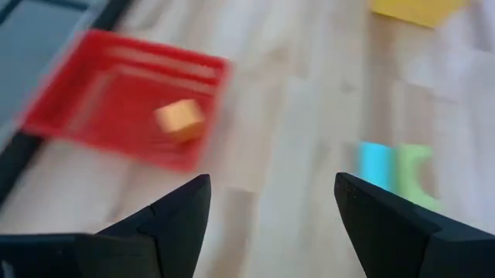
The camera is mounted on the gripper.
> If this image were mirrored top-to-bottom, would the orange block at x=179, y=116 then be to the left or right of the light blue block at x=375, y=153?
left
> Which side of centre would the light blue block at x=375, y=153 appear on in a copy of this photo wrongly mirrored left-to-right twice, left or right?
right
